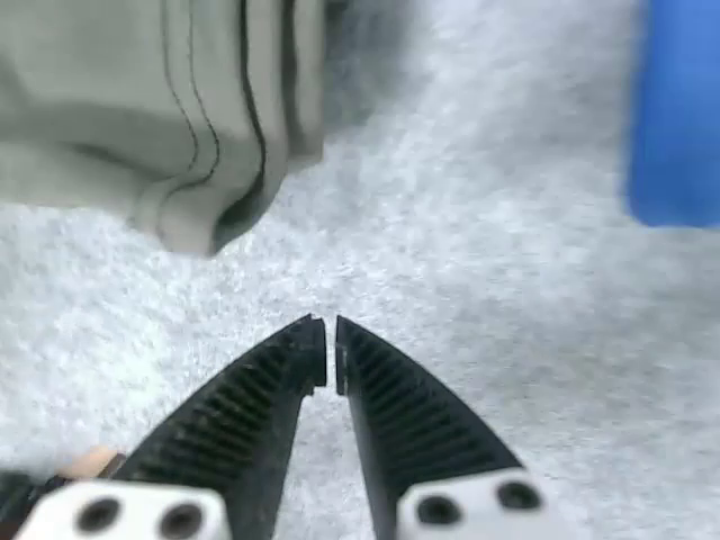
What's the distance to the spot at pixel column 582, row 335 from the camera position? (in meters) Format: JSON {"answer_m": 0.190}
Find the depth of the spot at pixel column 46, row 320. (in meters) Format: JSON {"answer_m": 0.217}
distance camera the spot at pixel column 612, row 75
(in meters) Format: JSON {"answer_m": 0.139}
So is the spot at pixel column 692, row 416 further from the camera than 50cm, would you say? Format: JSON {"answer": false}
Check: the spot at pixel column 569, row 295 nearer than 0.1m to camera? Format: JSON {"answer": false}
